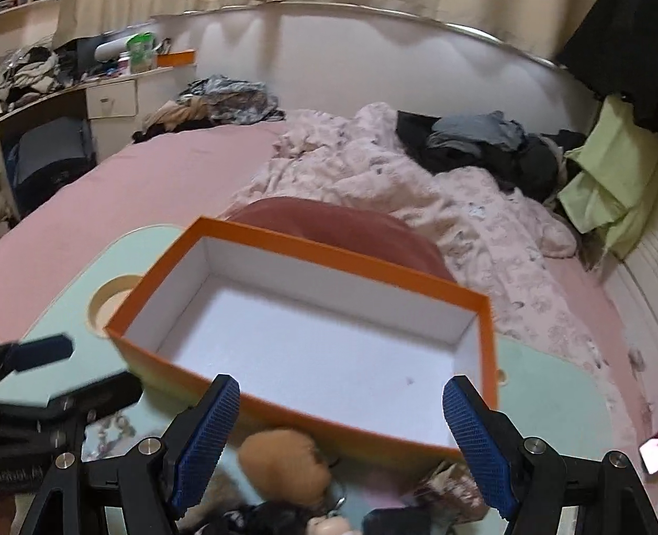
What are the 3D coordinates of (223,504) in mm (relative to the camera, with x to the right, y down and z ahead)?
(-62, 133, 139)

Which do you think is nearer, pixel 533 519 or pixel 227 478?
pixel 533 519

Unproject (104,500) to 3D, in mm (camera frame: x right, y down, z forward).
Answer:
(-55, 54, 47)

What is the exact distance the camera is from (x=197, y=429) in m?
0.070

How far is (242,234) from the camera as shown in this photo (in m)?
0.243

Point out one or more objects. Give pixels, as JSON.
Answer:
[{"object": "orange box", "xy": [320, 348]}]

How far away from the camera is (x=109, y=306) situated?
24.6cm

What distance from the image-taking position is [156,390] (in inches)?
7.61

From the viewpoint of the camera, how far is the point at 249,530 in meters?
0.109

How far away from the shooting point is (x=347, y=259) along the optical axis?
0.235 metres

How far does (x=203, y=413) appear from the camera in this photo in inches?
3.02

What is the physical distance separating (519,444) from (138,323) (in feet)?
0.714

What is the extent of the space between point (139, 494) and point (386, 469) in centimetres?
17.8

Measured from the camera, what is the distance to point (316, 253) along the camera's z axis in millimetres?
240

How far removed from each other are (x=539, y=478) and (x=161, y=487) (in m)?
0.084
